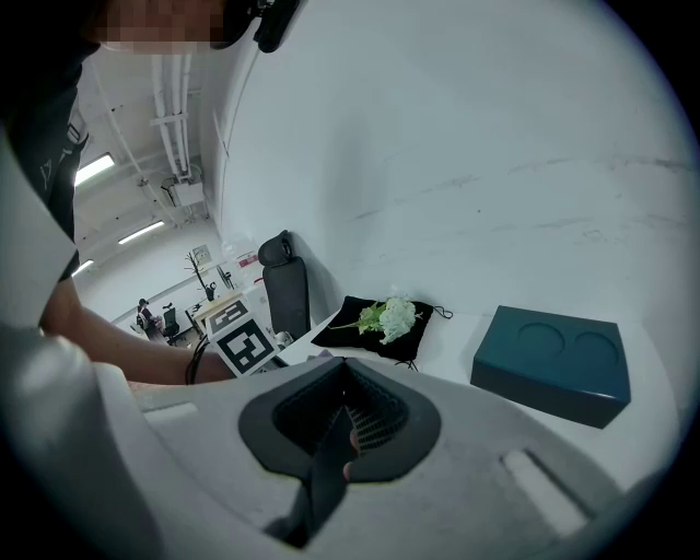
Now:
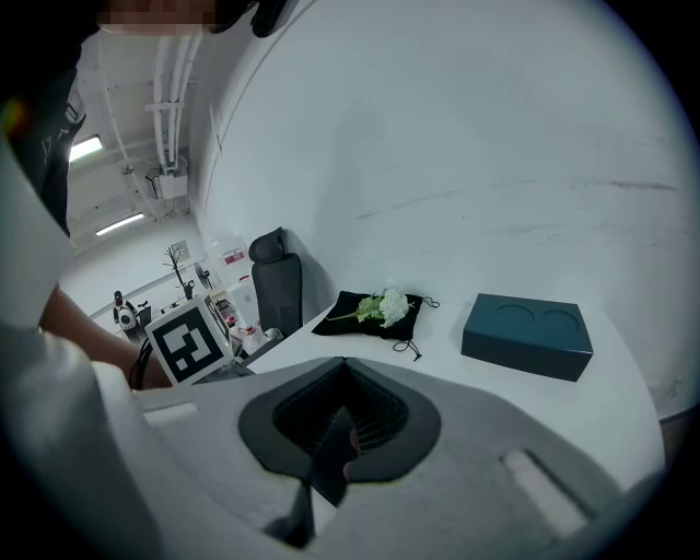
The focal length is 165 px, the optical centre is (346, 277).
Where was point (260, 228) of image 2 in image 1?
[271, 231]
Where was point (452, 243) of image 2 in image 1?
[466, 243]
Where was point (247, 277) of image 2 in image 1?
[261, 279]
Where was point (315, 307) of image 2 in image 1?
[324, 311]
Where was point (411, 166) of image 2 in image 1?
[413, 153]
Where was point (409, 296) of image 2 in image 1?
[418, 305]
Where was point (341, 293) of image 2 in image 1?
[347, 299]
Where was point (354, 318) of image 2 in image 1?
[356, 329]
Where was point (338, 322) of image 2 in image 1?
[339, 331]
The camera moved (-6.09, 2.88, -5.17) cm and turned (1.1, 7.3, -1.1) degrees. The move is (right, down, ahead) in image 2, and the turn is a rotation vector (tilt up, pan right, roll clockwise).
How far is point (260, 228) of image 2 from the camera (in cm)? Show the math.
Same point in image 1: (271, 231)
Lens distortion: too large to triangulate
Depth by eye ≈ 103.9 cm
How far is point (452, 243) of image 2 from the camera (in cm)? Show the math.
Same point in image 1: (466, 243)
Lens distortion: too large to triangulate
Depth by eye ≈ 39.9 cm
